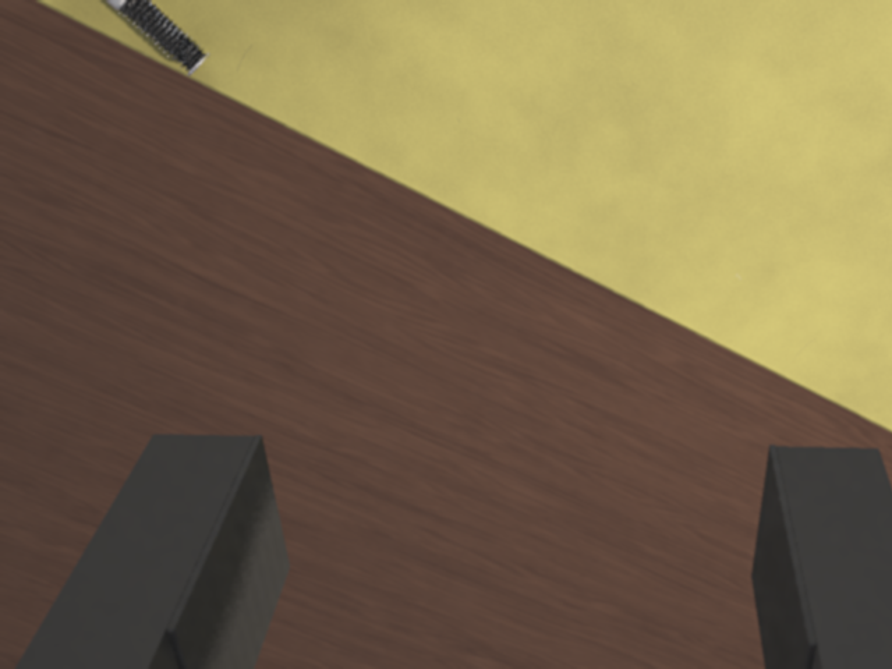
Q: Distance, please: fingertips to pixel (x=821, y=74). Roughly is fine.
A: Around 299 millimetres
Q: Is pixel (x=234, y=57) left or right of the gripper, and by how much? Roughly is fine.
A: Left: 130 millimetres
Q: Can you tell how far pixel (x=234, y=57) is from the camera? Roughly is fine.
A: Around 386 millimetres
